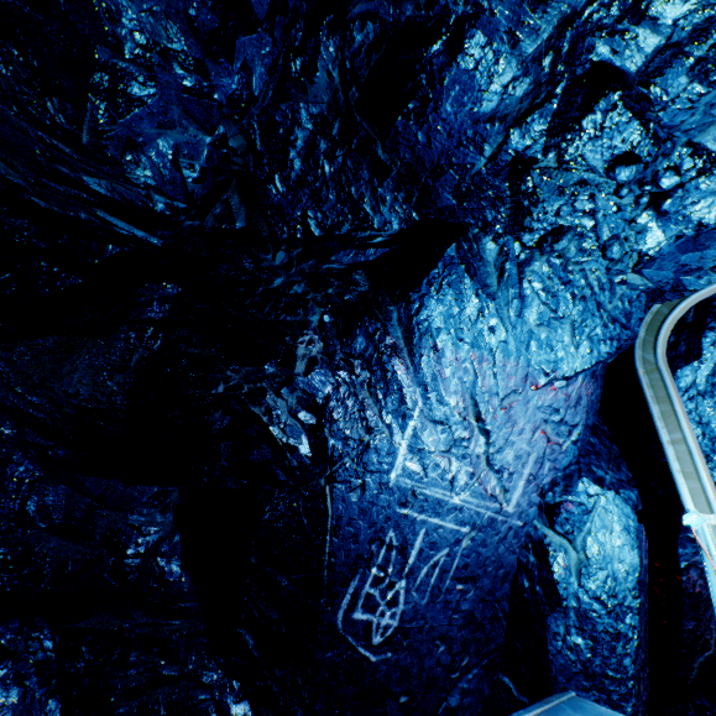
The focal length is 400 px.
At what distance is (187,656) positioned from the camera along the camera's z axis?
3062mm

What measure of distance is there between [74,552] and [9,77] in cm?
310

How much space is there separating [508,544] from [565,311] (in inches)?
80.5

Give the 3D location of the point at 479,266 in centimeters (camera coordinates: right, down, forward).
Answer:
(92, -70, 305)

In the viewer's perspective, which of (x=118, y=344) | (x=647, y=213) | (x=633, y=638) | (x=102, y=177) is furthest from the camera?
(x=633, y=638)

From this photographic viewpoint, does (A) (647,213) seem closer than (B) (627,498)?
Yes

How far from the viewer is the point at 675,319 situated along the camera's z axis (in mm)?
3504

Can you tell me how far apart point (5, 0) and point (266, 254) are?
1.94m

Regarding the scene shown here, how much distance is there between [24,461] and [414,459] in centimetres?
298

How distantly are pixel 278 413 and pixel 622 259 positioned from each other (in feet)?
9.46

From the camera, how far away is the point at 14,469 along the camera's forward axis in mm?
2890

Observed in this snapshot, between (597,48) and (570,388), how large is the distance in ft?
7.84

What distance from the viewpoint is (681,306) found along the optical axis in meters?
3.42

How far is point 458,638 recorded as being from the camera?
11.0ft

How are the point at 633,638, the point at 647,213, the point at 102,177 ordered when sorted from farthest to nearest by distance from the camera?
the point at 633,638 > the point at 647,213 > the point at 102,177

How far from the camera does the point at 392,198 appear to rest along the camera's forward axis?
2955 millimetres

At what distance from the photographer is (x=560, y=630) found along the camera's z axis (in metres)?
3.23

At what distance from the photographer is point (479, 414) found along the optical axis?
322cm

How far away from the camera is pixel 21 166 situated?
1583mm

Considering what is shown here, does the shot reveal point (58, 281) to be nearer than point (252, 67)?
No

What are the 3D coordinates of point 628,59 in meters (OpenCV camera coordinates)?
(1.53, -1.69, 2.31)

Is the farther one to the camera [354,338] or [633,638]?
[633,638]

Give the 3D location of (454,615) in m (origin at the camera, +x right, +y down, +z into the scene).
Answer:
(0.81, 2.16, 3.30)
